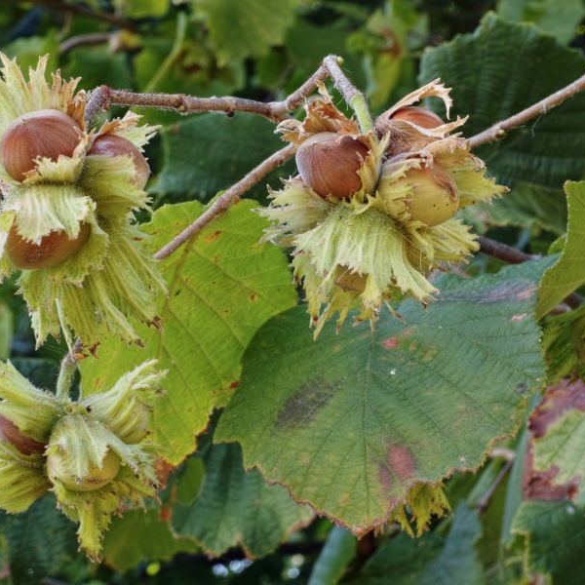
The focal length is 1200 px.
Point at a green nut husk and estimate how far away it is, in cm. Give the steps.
Position in the image: (61, 211)
Edges: (3, 56), (105, 336)
Span in pixels = √((105 − 3)² + (336 − 56)²) = 298 px
True span ≈ 6.4 cm
Distance = focal length × true span / span in pixels = 1200 × 6.4 / 298 = 25.8 cm
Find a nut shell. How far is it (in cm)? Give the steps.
Position in the image: (44, 250)
Edges: (8, 254), (88, 238)
Span in pixels = √((88 − 8)² + (254 − 238)²) = 82 px
True span ≈ 1.7 cm
Distance = focal length × true span / span in pixels = 1200 × 1.7 / 82 = 24.9 cm
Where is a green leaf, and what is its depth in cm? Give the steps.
Position in the image: (388, 396)
Edges: (245, 457), (537, 331)
Span in pixels = √((537 − 245)² + (457 − 331)²) = 318 px
True span ≈ 7.9 cm
Distance = focal length × true span / span in pixels = 1200 × 7.9 / 318 = 29.8 cm
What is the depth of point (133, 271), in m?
0.263
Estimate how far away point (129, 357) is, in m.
0.317
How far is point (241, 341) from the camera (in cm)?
33.0
